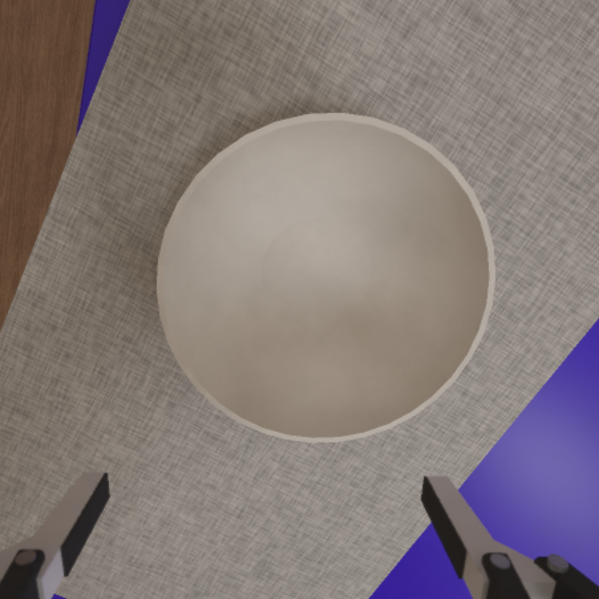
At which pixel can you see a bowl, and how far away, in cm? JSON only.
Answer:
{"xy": [326, 278], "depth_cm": 26.8}

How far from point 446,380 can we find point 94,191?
0.732 ft

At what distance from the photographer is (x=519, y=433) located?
31.0 cm

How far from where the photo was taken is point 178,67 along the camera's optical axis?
23.7 centimetres

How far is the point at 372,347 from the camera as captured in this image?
0.887 ft

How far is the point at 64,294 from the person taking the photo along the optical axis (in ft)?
0.873

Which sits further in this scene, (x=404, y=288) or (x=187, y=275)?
(x=404, y=288)

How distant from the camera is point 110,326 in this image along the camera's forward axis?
27.3 centimetres

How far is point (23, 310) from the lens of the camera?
26.7cm

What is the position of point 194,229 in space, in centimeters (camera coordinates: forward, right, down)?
(22.4, -5.4, -3.6)

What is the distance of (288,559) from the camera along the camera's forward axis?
12.96 inches

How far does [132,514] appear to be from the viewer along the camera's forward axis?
1.023 feet

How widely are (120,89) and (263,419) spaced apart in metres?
0.196

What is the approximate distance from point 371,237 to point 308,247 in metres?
0.037

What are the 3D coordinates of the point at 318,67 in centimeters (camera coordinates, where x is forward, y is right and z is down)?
(24.1, 1.0, -12.5)

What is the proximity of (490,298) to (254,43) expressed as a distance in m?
0.180
